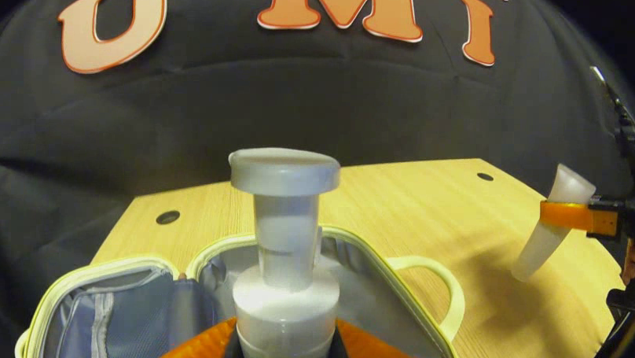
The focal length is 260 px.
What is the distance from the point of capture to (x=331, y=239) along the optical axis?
33.7 centimetres

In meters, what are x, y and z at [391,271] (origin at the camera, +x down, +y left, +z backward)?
(0.113, -0.086, -0.256)

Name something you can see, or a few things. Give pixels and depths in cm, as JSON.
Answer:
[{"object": "small suitcase", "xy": [99, 323], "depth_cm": 17.8}, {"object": "white pump bottle", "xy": [286, 300], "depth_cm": 8.6}]

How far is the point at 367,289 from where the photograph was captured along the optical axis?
0.288 metres

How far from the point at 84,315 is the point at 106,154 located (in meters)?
0.435

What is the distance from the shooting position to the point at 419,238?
444 mm

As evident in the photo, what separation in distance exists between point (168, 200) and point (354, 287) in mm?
552

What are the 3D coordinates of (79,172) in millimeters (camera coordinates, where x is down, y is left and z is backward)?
(-55, 606, -437)

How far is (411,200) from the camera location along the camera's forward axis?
567 mm

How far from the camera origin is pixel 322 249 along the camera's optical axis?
344 mm

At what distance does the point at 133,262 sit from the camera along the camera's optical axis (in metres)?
0.270

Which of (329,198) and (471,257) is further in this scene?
(329,198)

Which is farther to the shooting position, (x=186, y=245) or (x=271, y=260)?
(x=186, y=245)

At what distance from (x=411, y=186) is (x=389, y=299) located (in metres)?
0.437

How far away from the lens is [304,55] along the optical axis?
474mm

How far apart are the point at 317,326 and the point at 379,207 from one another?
48.3cm

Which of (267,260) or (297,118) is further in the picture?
(297,118)

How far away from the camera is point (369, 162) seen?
2.257 ft
